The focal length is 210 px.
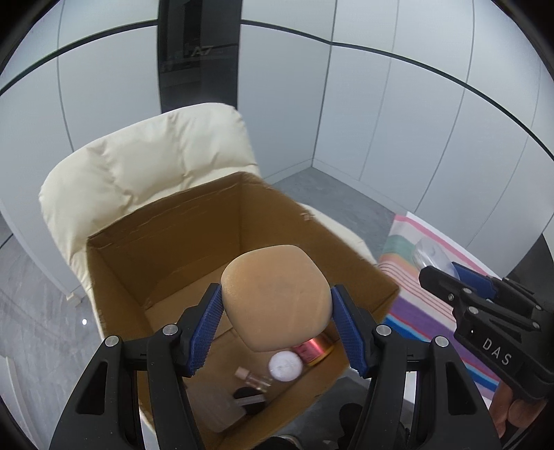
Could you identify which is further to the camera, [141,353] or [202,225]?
[202,225]

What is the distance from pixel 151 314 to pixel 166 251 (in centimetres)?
14.8

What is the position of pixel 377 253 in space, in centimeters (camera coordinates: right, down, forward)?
(57.2, 11.2, 109.2)

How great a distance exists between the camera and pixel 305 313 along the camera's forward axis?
0.101 meters

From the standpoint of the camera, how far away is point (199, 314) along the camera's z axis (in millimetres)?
84

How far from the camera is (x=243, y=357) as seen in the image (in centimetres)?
32.6

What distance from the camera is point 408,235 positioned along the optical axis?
1.740 feet

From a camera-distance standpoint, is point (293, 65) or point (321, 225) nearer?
point (321, 225)

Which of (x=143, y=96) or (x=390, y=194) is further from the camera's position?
(x=390, y=194)

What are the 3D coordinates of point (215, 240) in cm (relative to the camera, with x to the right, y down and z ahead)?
(-11.7, 1.4, 41.0)

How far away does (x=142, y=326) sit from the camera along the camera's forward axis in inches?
10.90

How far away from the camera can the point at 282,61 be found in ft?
2.851

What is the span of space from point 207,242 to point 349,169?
4.497ft

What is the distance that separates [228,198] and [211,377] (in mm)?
317

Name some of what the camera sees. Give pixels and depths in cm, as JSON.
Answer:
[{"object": "open box", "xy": [166, 239], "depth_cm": 32.0}, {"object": "pink tube", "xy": [313, 349], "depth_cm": 31.2}, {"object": "white cap", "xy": [285, 366], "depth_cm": 30.3}, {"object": "tan sponge", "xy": [275, 297], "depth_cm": 10.6}, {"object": "cream chair", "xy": [138, 162], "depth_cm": 35.9}]

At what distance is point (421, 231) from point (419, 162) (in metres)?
0.795

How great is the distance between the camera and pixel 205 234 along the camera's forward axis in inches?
14.93

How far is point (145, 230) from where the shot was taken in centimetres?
28.1
